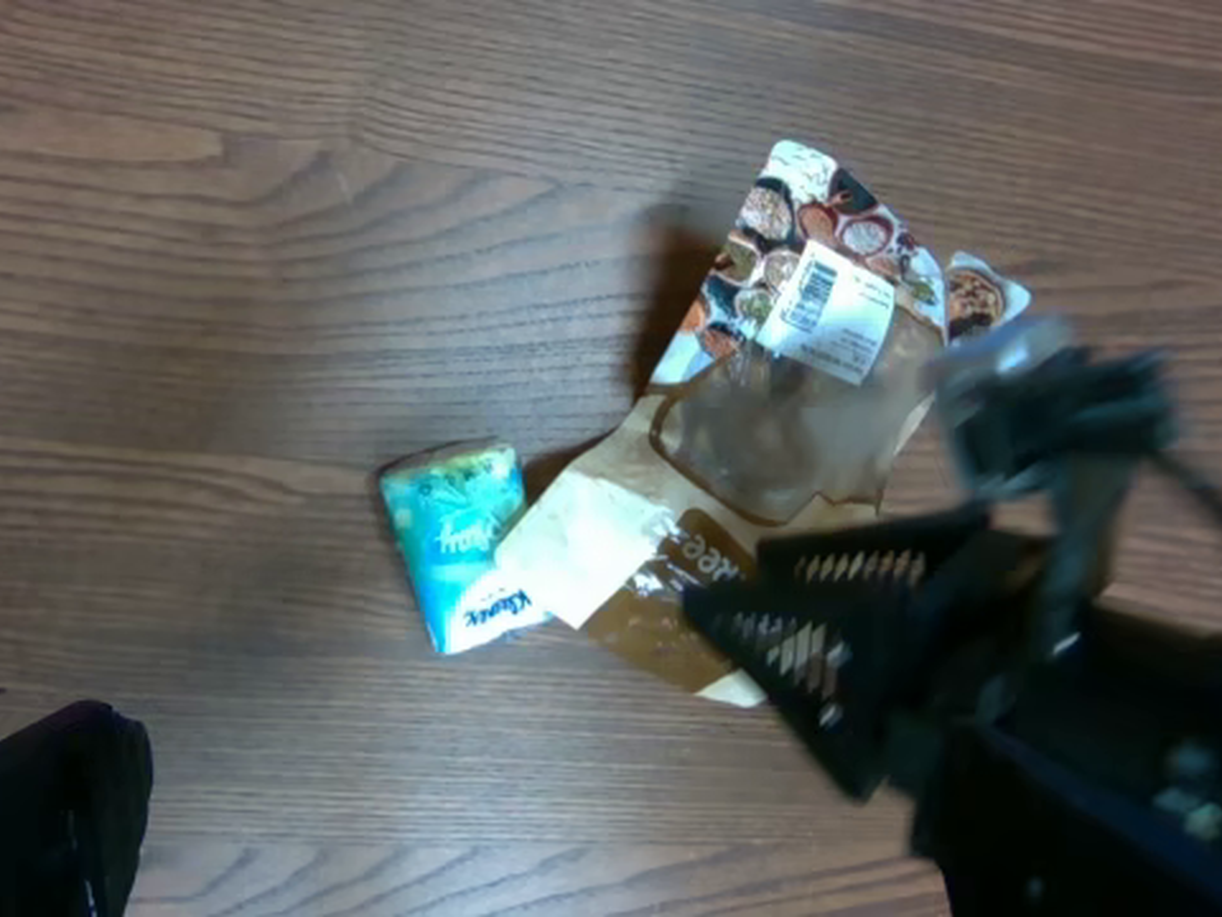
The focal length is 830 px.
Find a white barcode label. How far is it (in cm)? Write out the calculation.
Pixel: (823, 329)
Edge pixels: (807, 363), (857, 269)
Size in the image = √((857 − 807)² + (363 − 269)²) = 106 px
True size ≈ 3.7 cm
Distance from the camera = focal length × true size ÷ size in the image = 830 × 3.7 ÷ 106 = 29.0 cm
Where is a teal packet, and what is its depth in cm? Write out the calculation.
Pixel: (451, 487)
Edge pixels: (440, 449), (501, 632)
Size in the image = √((501 − 440)² + (632 − 449)²) = 193 px
True size ≈ 7.5 cm
Distance from the camera = focal length × true size ÷ size in the image = 830 × 7.5 ÷ 193 = 32.3 cm
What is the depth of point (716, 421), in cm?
31.6
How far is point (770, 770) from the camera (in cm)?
37.9
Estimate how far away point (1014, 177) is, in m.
0.37
